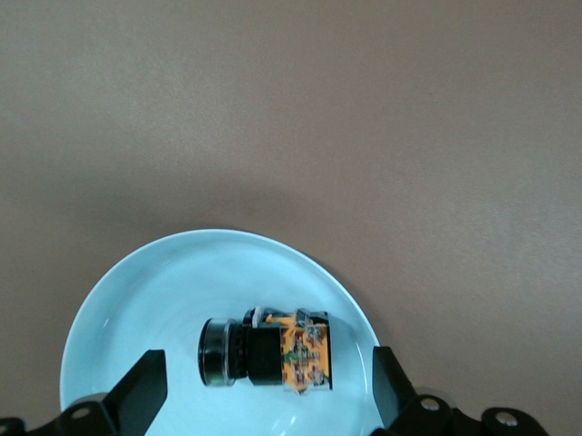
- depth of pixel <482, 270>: 19.3 cm.
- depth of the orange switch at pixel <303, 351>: 17.7 cm.
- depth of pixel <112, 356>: 21.4 cm.
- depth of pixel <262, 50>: 20.4 cm.
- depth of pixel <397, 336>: 19.9 cm.
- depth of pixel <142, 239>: 21.5 cm.
